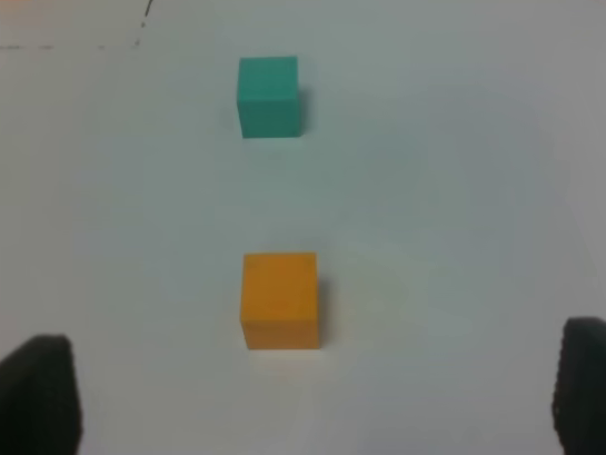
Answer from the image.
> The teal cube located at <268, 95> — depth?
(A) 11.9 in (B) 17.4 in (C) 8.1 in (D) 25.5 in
(B)
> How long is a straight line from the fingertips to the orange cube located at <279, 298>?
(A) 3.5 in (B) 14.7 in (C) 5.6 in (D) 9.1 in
(D)
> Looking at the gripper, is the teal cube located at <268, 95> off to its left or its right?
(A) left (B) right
(A)
